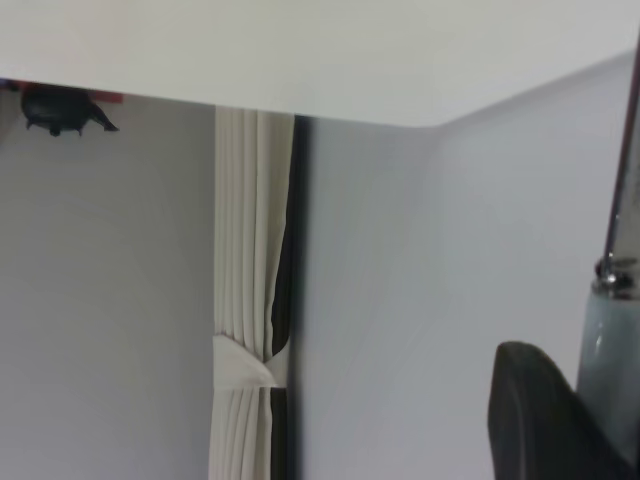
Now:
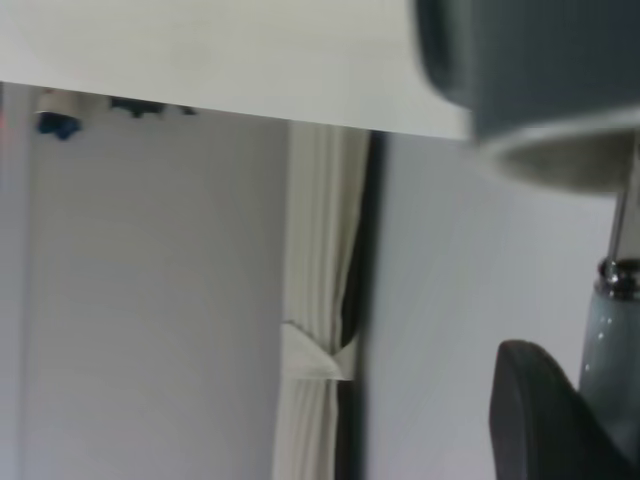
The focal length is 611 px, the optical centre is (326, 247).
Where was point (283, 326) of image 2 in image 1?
[214, 338]
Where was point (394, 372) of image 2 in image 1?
[326, 371]
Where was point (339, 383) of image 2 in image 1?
[272, 391]
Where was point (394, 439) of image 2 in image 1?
[328, 437]
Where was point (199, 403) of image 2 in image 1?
[127, 426]
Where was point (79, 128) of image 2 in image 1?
out of view
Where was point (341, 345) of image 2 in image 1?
[273, 352]
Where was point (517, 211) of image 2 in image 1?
[433, 195]
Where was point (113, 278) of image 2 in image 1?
[32, 300]
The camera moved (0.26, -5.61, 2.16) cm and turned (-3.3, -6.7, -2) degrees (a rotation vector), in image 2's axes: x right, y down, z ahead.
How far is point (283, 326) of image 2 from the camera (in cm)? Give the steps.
Same point in image 1: (214, 338)
Lens distortion: small
Corrected for the turn = (214, 338) rotated by (3.3, 6.7, 2) degrees = (285, 299)
Disparity in y = 299 - 326 = -27 px
Pixels from centre = 299 - 247 = 52 px
Depth = (focal length * move down - pixels from centre * move ahead) / disparity = (611 * (-5.61) - 52 * 2.16) / (-27) = (-3427.71 - 112.32) / (-27) = -3540.03 / (-27) = 131.1 cm
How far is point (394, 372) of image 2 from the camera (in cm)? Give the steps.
Same point in image 1: (326, 371)
Lens distortion: small
Corrected for the turn = (326, 371) rotated by (3.3, 6.7, 2) degrees = (394, 337)
Disparity in y = 337 - 372 = -35 px
Pixels from centre = 337 - 247 = 90 px
Depth = (focal length * move down - pixels from centre * move ahead) / disparity = (611 * (-5.61) - 90 * 2.16) / (-35) = (-3427.71 - 194.4) / (-35) = -3622.11 / (-35) = 103.5 cm
